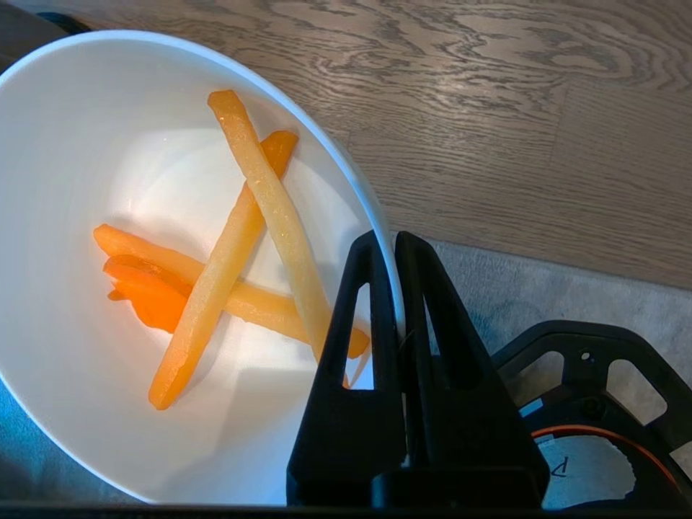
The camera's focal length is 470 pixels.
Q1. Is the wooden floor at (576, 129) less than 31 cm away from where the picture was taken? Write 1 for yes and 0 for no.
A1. 0

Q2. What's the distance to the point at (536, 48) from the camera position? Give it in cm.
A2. ~65.6 cm

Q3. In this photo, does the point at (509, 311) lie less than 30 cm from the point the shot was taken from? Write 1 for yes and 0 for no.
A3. 0

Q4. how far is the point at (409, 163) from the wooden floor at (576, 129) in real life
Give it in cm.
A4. ~24.5 cm

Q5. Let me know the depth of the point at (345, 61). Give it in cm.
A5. ~70.0 cm

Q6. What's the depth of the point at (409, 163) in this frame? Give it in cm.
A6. ~71.1 cm

